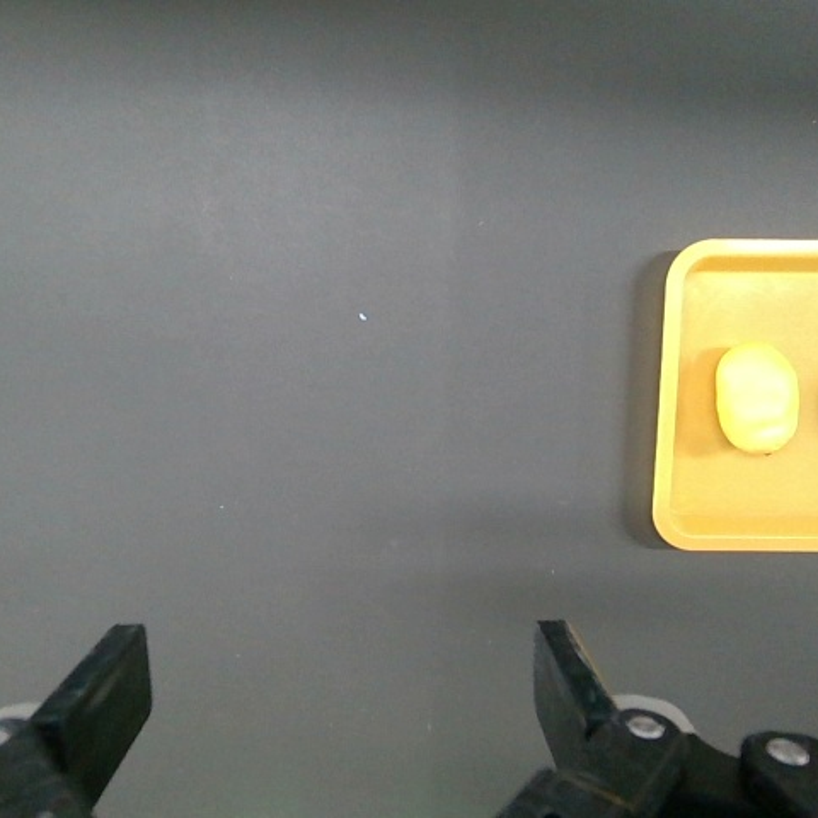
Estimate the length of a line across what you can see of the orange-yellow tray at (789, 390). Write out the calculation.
Real size ~ 26.4 cm
Endpoints: (789, 241), (789, 549)
Size in the image = 549 - 241 = 308 px
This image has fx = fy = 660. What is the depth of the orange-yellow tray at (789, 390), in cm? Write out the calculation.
Distance from the camera = focal length * real size / size in the image = 660 * 26.4 / 308 = 56.6 cm
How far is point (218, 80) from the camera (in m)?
0.56
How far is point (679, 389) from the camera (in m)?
0.58
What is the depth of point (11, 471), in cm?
60.7
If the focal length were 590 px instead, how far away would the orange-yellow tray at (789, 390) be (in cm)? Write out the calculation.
Distance from the camera = focal length * real size / size in the image = 590 * 26.4 / 308 = 50.6 cm
